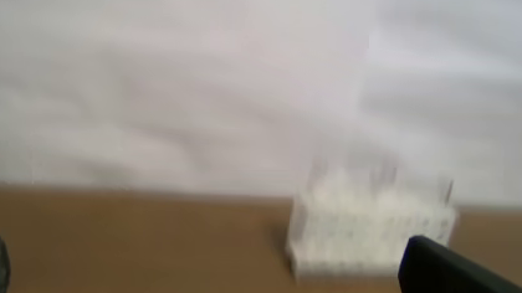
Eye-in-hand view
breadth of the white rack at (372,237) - 0.19 m
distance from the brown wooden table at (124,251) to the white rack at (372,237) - 0.30 m
